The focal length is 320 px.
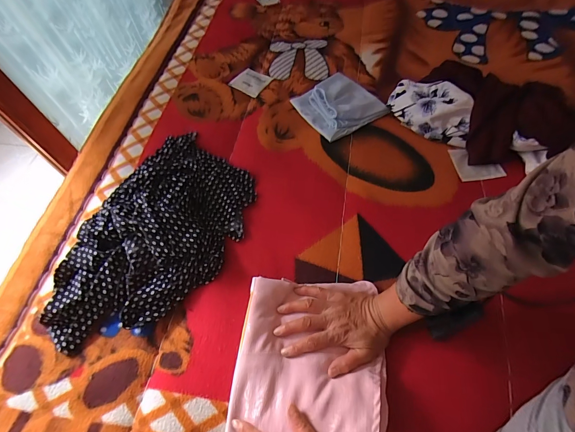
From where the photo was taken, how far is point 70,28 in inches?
32.52

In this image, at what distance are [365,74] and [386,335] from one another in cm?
56.7

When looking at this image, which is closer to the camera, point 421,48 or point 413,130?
point 413,130

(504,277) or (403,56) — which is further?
(403,56)

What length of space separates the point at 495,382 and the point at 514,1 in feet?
3.14

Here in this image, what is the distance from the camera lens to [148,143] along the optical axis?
2.085 ft

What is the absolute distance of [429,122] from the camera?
581 millimetres

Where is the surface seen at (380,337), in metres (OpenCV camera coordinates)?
(0.122, 0.159, 0.409)

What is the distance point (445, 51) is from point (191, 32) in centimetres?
63.2

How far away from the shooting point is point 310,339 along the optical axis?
411 mm

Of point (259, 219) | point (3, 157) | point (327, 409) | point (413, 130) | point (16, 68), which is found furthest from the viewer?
point (3, 157)

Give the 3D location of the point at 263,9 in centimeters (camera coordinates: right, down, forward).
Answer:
(-6.2, -55.1, 84.6)

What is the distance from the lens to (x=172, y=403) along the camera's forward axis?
0.40 meters

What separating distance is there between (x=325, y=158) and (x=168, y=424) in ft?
1.55

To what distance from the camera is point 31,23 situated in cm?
73.5

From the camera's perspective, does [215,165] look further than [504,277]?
Yes

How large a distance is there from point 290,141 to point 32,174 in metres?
1.19

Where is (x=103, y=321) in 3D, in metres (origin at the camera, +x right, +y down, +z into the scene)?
(-0.270, 0.155, 0.467)

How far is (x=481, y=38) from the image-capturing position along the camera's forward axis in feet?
2.51

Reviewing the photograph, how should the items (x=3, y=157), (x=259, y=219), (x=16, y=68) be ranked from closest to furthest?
(x=259, y=219), (x=16, y=68), (x=3, y=157)

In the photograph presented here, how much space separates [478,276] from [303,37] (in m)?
0.71

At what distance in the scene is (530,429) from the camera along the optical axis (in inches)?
12.99

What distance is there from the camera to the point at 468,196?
1.747ft
